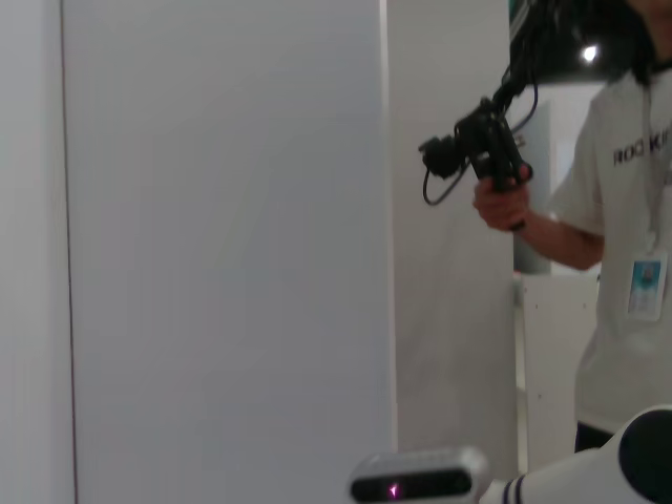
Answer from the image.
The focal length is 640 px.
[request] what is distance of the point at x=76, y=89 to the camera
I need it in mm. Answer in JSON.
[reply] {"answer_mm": 778}
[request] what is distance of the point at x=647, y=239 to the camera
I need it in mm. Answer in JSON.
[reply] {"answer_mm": 967}
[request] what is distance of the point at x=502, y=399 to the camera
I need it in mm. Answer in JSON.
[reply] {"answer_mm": 1810}
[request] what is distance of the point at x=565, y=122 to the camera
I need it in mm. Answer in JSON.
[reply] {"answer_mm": 3851}
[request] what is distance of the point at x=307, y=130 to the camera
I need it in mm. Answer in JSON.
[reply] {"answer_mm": 751}
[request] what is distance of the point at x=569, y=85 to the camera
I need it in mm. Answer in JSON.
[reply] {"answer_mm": 4153}
